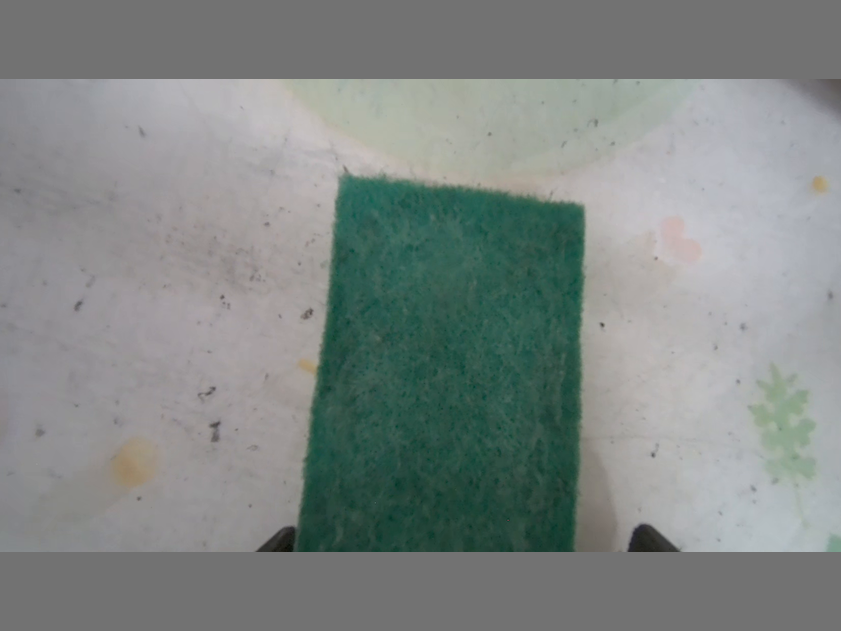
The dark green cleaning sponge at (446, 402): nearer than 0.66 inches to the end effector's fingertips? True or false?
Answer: False
